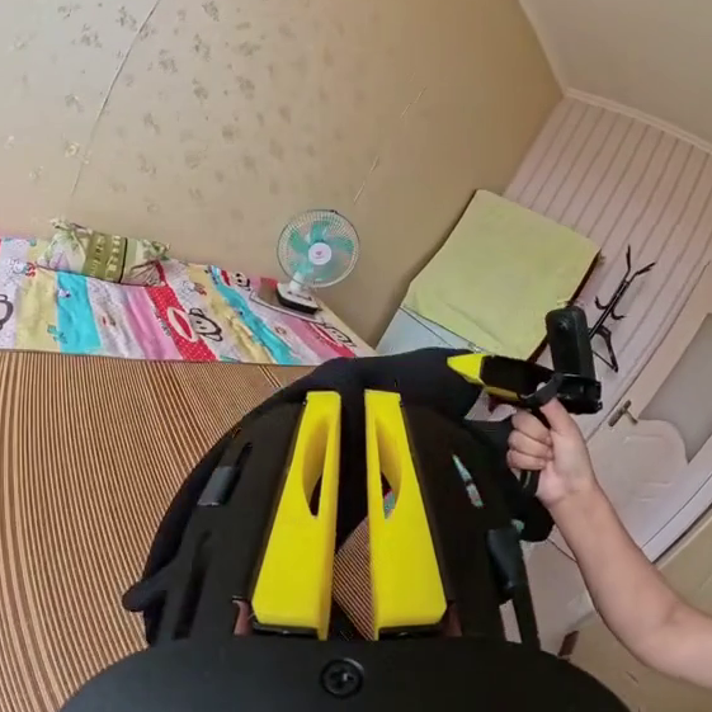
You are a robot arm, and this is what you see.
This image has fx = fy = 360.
Which of these is closer to the viewer: point (501, 244) or point (102, 323)?
point (102, 323)
Need depth of point (420, 166) from the camera.
5.5 ft
How far back from the lens is point (612, 427)?
5.2 ft
Please report the distance between the lens and point (576, 245).
5.4 ft
